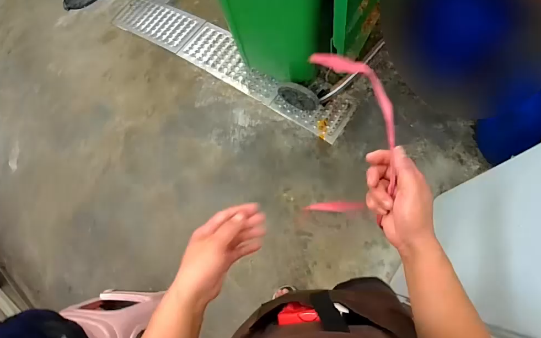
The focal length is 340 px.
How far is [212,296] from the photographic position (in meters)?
0.38

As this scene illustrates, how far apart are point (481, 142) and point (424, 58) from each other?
0.48 m

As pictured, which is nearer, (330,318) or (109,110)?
(330,318)

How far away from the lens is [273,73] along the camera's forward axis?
149.4 centimetres

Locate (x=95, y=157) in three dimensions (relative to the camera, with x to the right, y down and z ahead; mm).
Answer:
(-844, -69, 1493)

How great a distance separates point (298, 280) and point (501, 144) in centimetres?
112.1

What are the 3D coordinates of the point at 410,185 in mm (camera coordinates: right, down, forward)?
(158, 16, 364)

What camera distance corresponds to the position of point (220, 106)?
1.53 metres

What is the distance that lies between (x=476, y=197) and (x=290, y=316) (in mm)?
663

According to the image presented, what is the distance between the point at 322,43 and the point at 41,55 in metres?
1.82

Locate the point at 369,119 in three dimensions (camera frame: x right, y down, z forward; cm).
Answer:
(45.7, -23.3, 153.0)

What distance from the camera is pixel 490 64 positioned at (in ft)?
3.93

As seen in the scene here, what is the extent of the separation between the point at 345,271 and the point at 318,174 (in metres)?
0.42

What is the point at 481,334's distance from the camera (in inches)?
12.03

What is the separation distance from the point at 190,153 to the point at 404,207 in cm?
121.8

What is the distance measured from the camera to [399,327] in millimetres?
504

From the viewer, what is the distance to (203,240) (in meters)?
0.39

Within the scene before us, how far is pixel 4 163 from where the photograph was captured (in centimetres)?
155.5

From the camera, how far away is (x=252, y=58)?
1469mm
